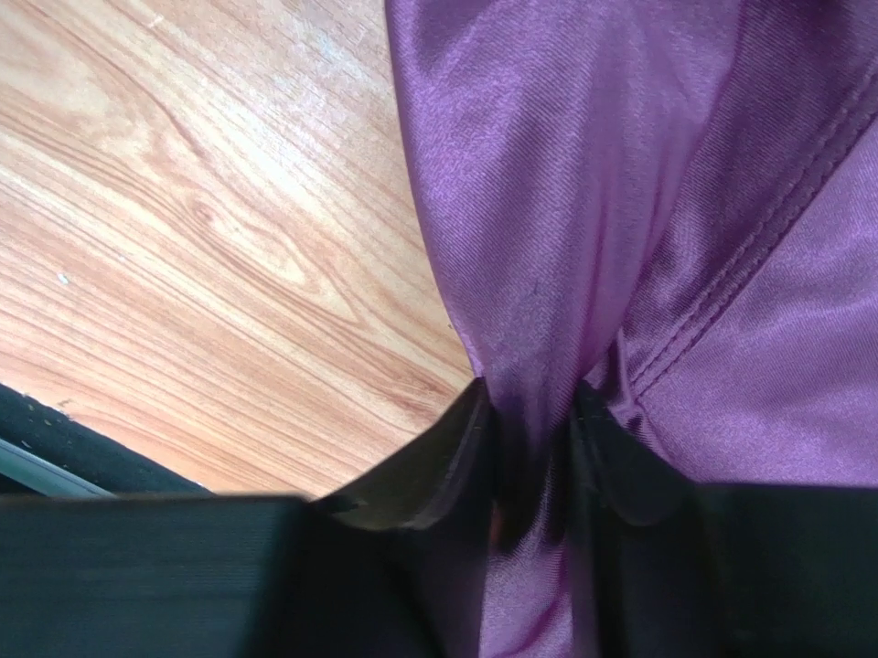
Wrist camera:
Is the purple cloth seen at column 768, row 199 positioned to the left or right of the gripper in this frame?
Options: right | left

right

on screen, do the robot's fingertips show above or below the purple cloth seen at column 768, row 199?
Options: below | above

below

